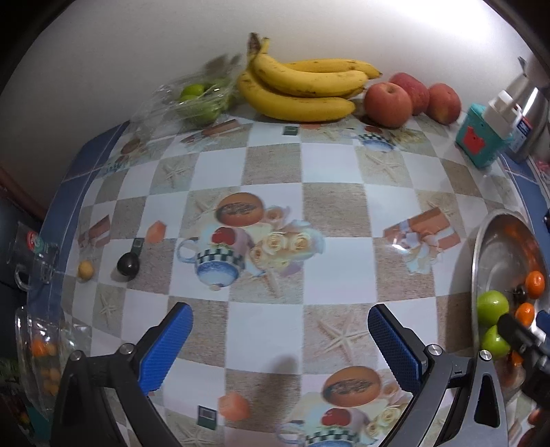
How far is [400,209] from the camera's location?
0.194 m

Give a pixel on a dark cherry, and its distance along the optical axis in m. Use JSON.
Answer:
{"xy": [127, 264], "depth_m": 0.183}

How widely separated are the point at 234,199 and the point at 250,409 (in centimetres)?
20.6

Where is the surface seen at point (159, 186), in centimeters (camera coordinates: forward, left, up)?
(24.0, 15.7, 7.3)

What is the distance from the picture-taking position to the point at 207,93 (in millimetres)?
251

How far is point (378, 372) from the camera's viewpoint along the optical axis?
143mm

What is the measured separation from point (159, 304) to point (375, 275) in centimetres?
21.1

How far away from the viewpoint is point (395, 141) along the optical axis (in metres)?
0.232

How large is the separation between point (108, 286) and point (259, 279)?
19.8 cm

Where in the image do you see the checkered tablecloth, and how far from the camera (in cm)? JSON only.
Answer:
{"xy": [330, 216], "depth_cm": 19.9}

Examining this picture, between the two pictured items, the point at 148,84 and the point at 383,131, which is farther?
the point at 148,84

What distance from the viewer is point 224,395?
0.147 m

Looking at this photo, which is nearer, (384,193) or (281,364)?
(281,364)

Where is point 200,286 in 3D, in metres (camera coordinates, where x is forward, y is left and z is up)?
(0.188, 0.074, -0.042)

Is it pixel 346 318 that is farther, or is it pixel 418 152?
pixel 418 152

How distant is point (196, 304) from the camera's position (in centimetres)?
18.2

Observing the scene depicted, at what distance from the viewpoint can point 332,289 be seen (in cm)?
17.6

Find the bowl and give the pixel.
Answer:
(480, 247)

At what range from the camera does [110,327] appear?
17.7 cm

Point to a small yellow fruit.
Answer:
(85, 269)

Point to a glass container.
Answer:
(37, 351)

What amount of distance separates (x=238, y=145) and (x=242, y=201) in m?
0.088
